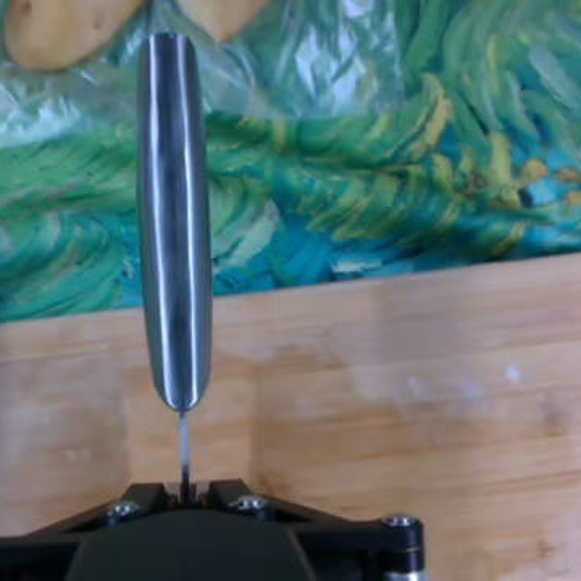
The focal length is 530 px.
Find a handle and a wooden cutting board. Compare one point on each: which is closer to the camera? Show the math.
Handle: at (171, 131), depth ≈ 14.8 cm
Wooden cutting board: at (472, 397), depth ≈ 25.6 cm
Depths: 14.8 < 25.6
Closer: handle
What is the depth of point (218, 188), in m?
0.257
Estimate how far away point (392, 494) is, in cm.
25.3
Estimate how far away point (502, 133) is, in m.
0.276
